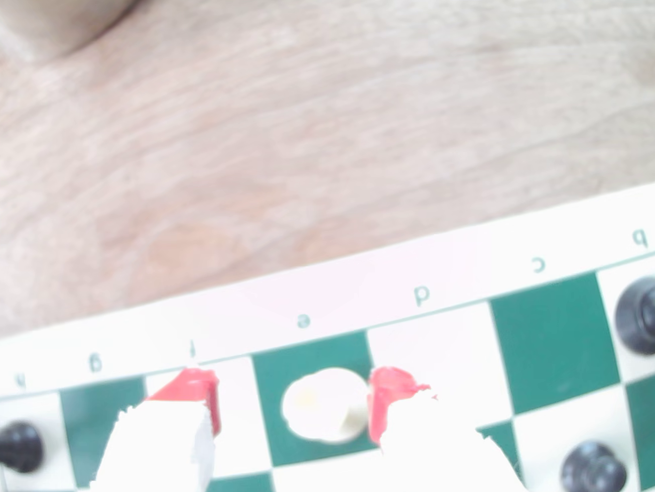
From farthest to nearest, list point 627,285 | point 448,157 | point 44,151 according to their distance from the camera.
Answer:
point 44,151
point 448,157
point 627,285

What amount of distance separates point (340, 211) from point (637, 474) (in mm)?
130

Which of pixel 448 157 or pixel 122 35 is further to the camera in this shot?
pixel 122 35

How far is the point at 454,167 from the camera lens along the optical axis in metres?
0.194

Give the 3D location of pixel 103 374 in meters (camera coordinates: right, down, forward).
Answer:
(-0.077, 0.044, 0.197)

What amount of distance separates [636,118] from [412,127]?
8.2 centimetres

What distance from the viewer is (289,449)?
0.180 metres

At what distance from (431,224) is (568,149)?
0.054 m

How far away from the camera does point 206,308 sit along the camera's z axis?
196 millimetres

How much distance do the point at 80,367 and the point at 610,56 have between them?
8.68 inches

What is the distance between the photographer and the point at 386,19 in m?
0.212

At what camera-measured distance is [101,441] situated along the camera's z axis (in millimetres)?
190

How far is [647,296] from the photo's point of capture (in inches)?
6.22

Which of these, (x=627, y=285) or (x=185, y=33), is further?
(x=185, y=33)

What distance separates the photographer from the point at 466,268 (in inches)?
7.29

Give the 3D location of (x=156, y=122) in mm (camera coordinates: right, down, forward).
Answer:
(-63, -46, 218)

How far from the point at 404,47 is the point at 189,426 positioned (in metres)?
0.155

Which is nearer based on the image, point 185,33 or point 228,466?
point 228,466

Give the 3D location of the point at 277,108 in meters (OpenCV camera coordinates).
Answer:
(-0.017, -0.048, 0.210)

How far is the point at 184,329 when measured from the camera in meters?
0.196

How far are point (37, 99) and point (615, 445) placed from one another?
0.843ft

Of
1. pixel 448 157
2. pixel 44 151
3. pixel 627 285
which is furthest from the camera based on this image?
pixel 44 151

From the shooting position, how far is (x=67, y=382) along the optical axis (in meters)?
0.198
